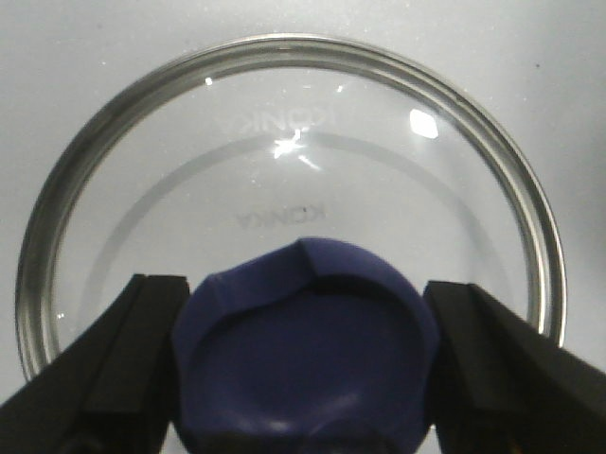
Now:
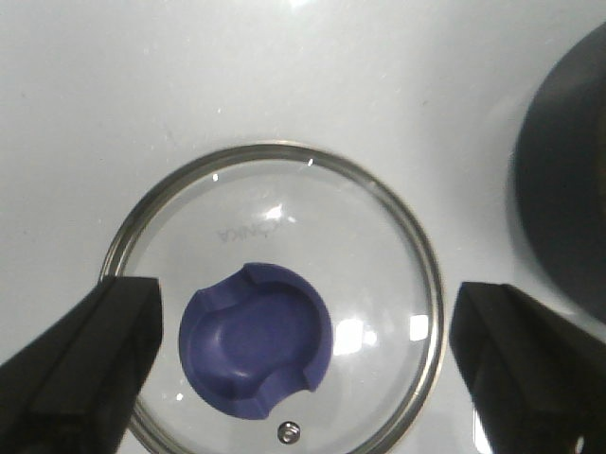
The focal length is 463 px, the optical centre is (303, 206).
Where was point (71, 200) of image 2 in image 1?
[44, 119]
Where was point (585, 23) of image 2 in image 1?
out of view
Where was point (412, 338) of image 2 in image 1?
hidden
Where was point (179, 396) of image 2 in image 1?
hidden
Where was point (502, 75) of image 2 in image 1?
out of view
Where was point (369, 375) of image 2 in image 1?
hidden
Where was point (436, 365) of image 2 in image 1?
hidden
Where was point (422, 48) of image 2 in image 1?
out of view
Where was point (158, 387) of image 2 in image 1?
hidden
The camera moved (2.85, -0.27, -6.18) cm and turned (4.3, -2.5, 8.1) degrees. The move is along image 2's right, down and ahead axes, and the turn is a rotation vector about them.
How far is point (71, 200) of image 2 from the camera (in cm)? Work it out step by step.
In image 1: (44, 119)
Lens distortion: small
With the camera's turn undone = (44, 119) rotated by (-4.3, 2.5, -8.1) degrees = (65, 191)
Parallax in y = 191 - 200 = -9 px, too small to triangulate
Estimated depth ≈ 24.8 cm
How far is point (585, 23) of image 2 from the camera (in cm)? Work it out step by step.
In image 1: out of view, so can't triangulate
Estimated depth ≈ 23.6 cm
